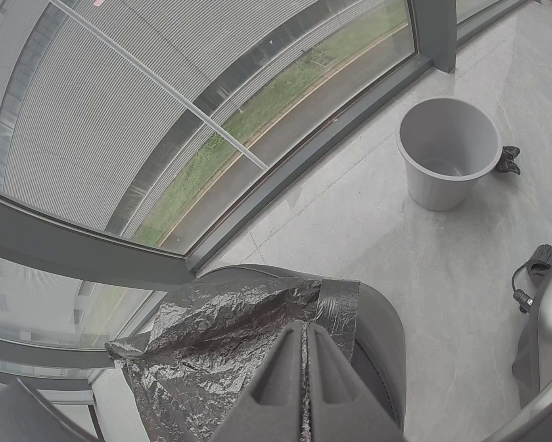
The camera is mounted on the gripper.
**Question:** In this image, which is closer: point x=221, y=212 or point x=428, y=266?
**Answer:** Point x=428, y=266, by the look of it.

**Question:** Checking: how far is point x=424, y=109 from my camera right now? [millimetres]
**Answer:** About 369 mm from the camera.

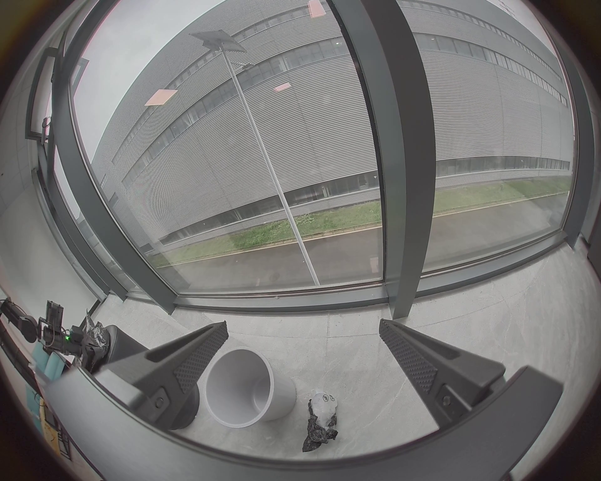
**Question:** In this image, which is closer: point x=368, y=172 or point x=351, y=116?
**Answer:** Point x=351, y=116, by the look of it.

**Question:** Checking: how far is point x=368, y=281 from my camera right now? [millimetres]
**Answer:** About 651 mm from the camera.

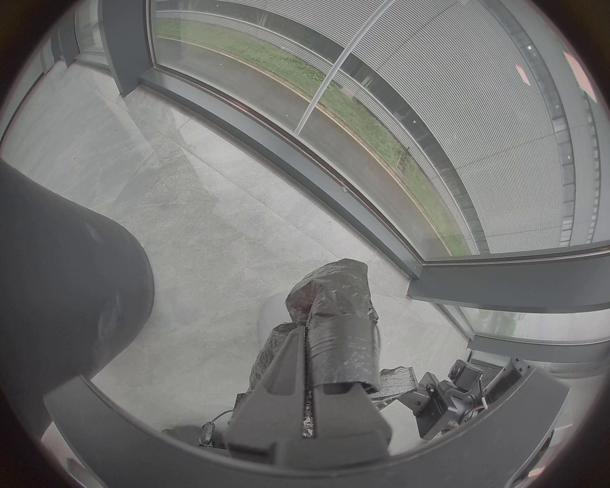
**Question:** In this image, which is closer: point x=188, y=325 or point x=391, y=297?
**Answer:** Point x=188, y=325, by the look of it.

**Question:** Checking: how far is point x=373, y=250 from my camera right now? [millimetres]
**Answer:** About 576 mm from the camera.

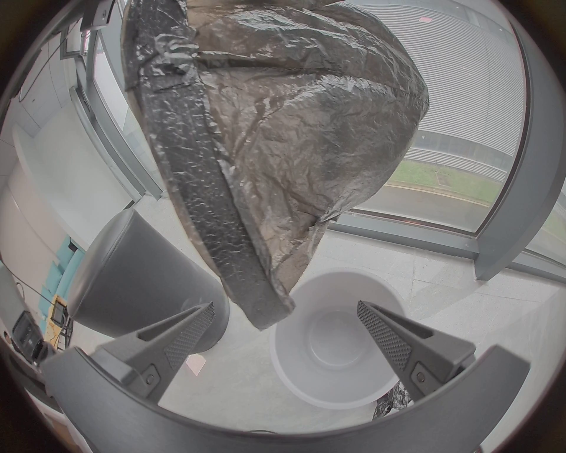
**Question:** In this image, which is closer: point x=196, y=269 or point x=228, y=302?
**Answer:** Point x=196, y=269, by the look of it.

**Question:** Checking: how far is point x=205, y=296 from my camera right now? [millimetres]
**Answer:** About 405 mm from the camera.

